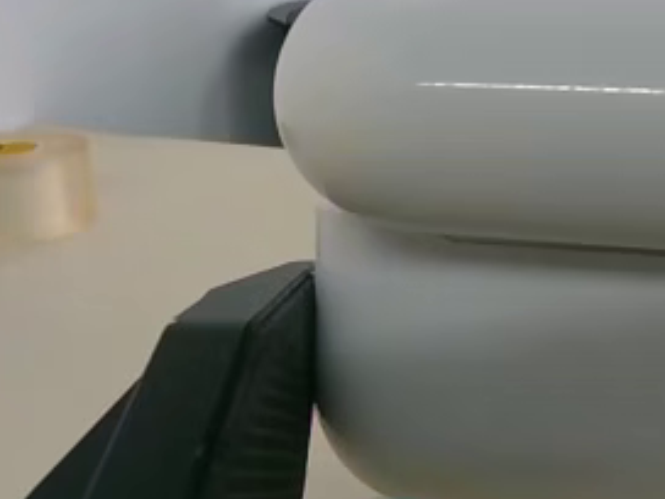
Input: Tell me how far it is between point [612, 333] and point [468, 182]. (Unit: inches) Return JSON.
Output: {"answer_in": 0.7}
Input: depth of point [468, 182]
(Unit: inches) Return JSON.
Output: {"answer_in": 3.2}
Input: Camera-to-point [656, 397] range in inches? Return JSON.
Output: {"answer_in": 3.3}
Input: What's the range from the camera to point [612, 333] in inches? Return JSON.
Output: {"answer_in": 3.3}
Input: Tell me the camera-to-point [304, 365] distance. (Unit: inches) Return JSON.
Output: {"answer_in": 3.8}
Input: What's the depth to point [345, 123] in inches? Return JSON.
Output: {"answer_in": 3.3}
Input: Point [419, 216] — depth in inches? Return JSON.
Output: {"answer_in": 3.4}
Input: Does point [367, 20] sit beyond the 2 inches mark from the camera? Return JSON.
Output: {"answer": true}
